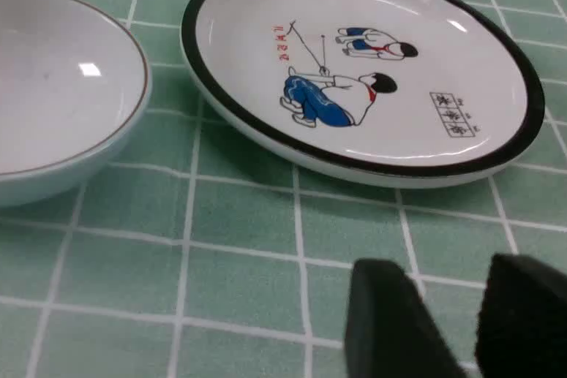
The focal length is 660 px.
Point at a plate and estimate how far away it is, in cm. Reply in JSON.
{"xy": [353, 68], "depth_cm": 35.6}
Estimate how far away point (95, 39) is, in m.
0.305
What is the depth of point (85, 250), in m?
0.261
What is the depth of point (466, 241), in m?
0.286
